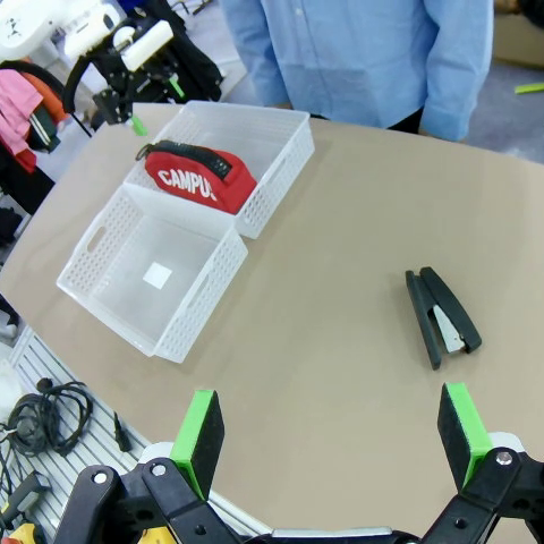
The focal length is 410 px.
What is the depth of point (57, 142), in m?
1.673
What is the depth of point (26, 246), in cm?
81.7
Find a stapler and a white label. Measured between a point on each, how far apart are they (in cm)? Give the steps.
Stapler: pixel (435, 305), depth: about 46.5 cm
White label: pixel (156, 277), depth: about 63.4 cm
Offset in the image plane: about 40.3 cm
Depth offset = 63.4 - 46.5 = 16.9 cm
Distance = sqrt(offset in the image plane^2 + depth offset^2) = sqrt(40.3^2 + 16.9^2) = 43.7 cm
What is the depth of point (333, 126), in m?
0.684
